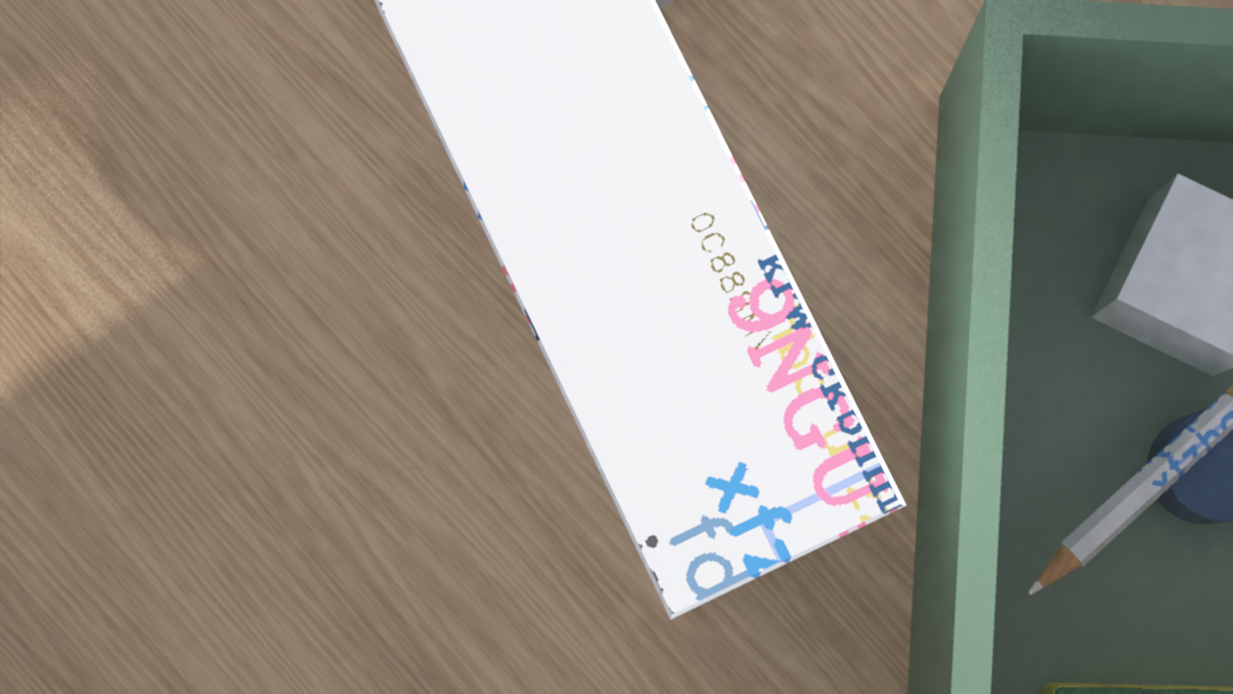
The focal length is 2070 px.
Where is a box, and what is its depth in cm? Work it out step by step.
Location: (647, 284)
Edge pixels: (522, 310), (752, 199)
Size in the image = √((752 - 522)² + (310 - 199)²) = 255 px
Real size ≈ 5.3 cm
Depth = focal length × real size / size in the image = 2070 × 5.3 / 255 = 43.0 cm
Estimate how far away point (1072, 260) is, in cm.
68.2
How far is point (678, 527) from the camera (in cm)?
42.0
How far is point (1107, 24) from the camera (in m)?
0.572
